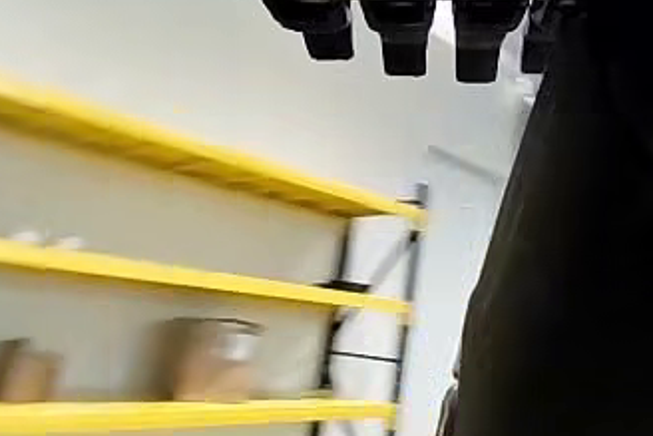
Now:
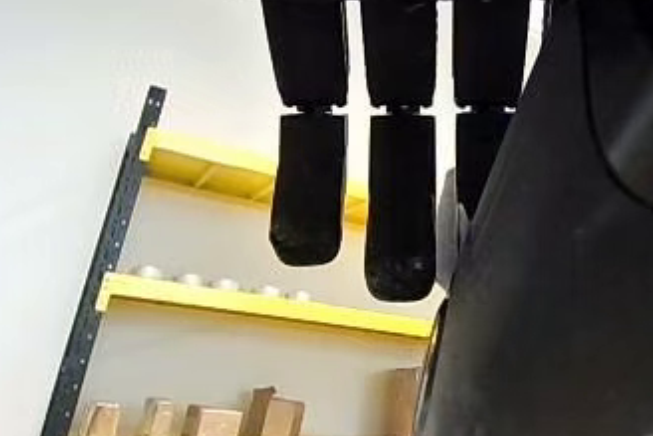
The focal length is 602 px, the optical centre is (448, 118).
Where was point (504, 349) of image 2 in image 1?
on the gripper
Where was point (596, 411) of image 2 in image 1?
on the gripper
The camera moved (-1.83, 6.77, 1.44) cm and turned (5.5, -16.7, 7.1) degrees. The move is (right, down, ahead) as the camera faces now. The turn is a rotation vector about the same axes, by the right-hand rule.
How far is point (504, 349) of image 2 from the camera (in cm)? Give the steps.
Match in image 1: it moves with the camera, so can't triangulate
Estimated depth ≈ 10.1 cm
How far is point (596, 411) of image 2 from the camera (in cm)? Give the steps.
Match in image 1: it moves with the camera, so can't triangulate
Estimated depth ≈ 10.0 cm
